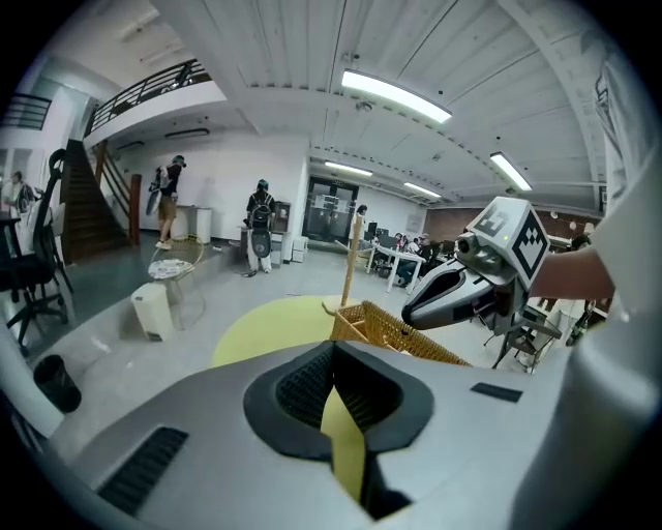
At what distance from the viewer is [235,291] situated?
190.0 cm

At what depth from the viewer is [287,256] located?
338.7 centimetres

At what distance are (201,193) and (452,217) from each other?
716.2cm

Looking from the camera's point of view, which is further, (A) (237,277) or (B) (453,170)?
(B) (453,170)

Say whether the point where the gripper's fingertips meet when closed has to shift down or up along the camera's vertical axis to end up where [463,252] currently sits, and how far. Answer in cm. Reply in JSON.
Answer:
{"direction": "up", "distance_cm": 6.9}

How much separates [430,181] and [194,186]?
6.068 m

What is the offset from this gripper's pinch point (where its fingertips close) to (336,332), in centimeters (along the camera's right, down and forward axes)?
(0.7, 12.5, 27.5)

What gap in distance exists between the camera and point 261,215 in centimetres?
231.5

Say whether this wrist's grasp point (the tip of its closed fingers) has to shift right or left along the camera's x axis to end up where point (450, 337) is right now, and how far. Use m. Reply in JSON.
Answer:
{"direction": "right", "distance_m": 1.519}

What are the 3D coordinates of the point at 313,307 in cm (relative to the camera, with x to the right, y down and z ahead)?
(-6.3, 16.2, 56.4)

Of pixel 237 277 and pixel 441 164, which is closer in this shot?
pixel 237 277

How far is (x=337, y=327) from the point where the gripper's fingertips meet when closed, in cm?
29.3

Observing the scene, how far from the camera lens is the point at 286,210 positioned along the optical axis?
3.027 meters

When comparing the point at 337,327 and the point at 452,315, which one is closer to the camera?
the point at 452,315

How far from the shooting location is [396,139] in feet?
7.745

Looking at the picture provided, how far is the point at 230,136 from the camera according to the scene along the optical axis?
2.438m

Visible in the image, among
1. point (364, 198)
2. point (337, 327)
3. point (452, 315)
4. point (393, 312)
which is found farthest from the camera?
point (364, 198)

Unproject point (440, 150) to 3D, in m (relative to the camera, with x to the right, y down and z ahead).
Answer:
(2.092, -2.179, 2.238)

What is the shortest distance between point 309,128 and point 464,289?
3662mm

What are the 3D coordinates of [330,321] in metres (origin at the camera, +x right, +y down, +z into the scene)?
(-0.001, 0.190, 0.500)

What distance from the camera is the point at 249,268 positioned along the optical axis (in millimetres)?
2726

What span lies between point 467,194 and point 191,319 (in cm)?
649.4

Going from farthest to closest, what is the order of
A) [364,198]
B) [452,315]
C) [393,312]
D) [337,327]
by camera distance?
[364,198] > [393,312] > [337,327] > [452,315]

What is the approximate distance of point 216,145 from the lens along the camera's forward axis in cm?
244.8

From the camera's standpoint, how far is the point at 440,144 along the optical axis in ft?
6.527

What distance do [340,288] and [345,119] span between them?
2.960 meters

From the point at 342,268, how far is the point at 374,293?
1.353m
